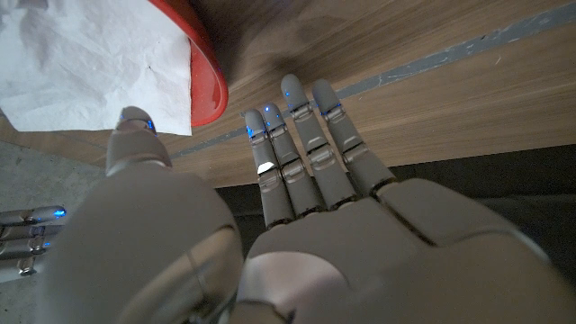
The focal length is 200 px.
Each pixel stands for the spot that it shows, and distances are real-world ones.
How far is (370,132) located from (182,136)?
356 millimetres

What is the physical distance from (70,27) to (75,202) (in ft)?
2.136

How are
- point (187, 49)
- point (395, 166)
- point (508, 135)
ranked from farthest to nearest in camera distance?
point (395, 166)
point (508, 135)
point (187, 49)

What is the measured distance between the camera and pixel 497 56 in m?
0.181

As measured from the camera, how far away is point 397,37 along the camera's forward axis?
174 mm

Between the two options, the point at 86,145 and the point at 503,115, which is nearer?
the point at 503,115

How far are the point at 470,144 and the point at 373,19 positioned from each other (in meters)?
0.285

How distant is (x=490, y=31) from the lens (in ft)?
0.532

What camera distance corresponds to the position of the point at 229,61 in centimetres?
21.7

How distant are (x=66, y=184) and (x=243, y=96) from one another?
0.657 meters

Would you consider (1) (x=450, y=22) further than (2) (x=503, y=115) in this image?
No

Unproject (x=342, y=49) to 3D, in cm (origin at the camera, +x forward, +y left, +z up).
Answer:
(19.1, -5.6, 10.3)

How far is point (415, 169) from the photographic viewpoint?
0.399 m

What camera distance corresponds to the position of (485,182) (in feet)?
1.093

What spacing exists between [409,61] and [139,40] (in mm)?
248

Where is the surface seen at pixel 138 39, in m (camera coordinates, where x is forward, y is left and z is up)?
(0.173, 0.126, 0.102)

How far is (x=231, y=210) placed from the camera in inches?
28.75

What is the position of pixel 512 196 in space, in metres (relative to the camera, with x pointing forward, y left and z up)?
(0.310, -0.354, -0.042)

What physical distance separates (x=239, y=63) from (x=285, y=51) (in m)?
0.053

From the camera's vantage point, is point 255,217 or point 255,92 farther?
point 255,217

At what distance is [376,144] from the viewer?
355mm

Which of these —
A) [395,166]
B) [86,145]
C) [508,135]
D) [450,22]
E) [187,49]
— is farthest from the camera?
[86,145]

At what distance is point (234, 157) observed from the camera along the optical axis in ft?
1.629
